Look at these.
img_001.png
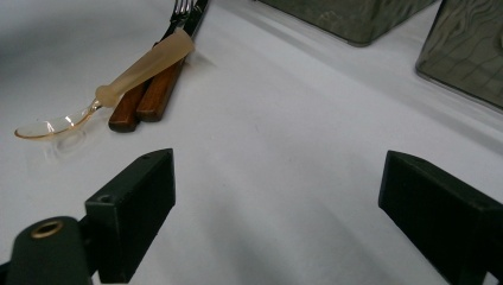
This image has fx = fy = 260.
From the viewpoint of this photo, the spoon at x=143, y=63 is 18.3 centimetres away.
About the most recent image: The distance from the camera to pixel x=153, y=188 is 7.6 centimetres.
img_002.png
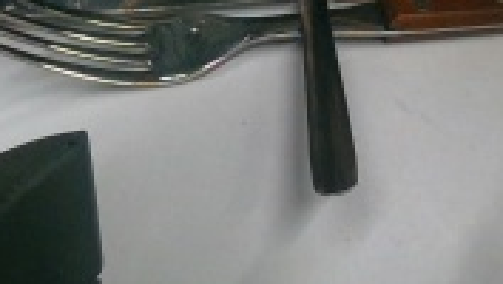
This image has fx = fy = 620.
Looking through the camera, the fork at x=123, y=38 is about 16.7 centimetres away.
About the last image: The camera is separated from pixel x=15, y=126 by 15.6 centimetres.
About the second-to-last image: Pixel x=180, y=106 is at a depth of 18.4 centimetres.
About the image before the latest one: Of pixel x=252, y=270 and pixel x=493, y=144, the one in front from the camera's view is pixel x=252, y=270.
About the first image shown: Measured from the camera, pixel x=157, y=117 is 17.3 centimetres away.
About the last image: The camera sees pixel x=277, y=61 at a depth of 17.0 centimetres.
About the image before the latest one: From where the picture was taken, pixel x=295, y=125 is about 15.9 centimetres away.
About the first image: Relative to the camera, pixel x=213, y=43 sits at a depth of 23.1 centimetres.
